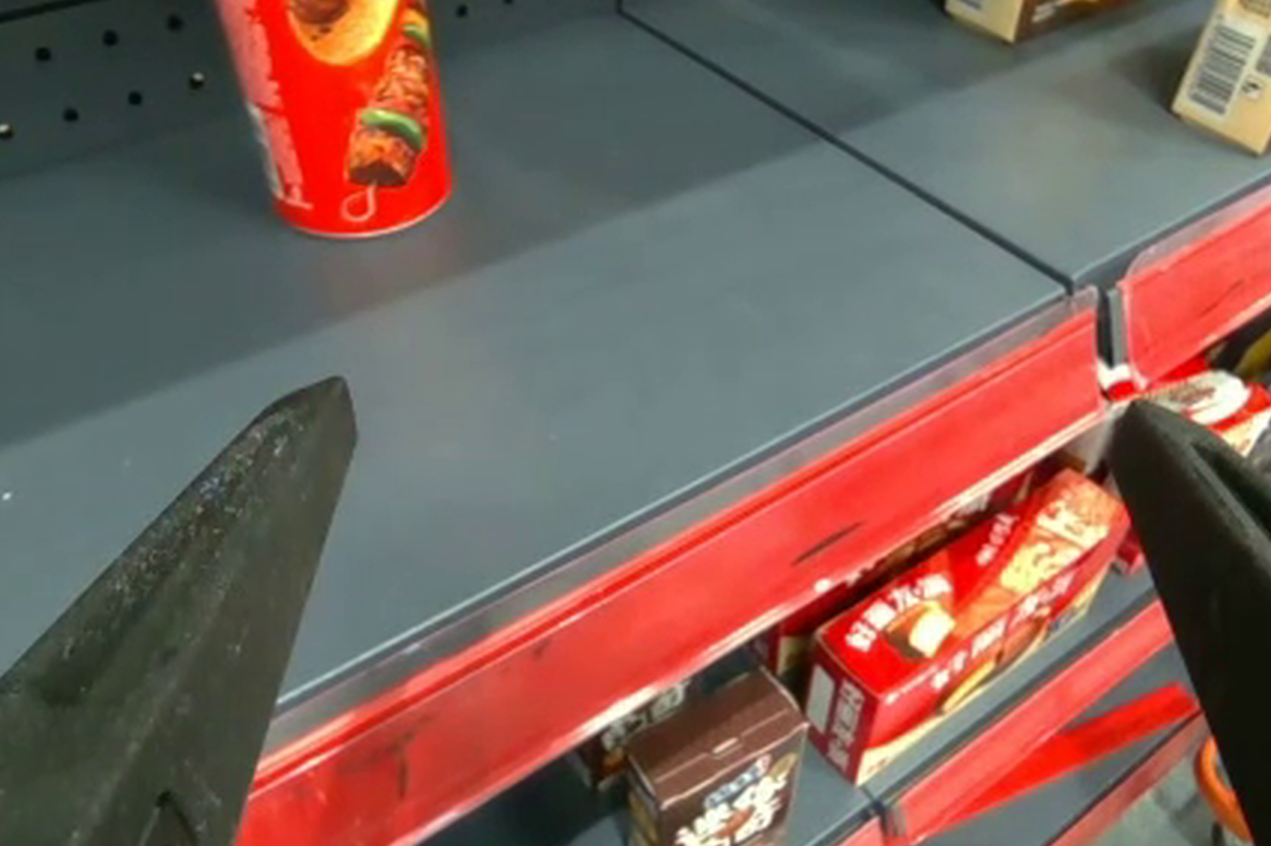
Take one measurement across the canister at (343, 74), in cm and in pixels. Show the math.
True size ≈ 6.1 cm
Opposite edges: (242, 88), (435, 63)
Apparent size = √((435 − 242)² + (88 − 63)²) = 195 px
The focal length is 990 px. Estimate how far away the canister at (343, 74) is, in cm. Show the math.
Depth = focal length × true size ÷ apparent size = 990 × 6.1 ÷ 195 = 31.0 cm
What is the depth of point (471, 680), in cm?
23.9
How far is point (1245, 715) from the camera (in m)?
0.097
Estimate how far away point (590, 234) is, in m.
0.352
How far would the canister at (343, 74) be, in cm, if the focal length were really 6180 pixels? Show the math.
Depth = focal length × true size ÷ apparent size = 6180 × 6.1 ÷ 195 = 193.3 cm
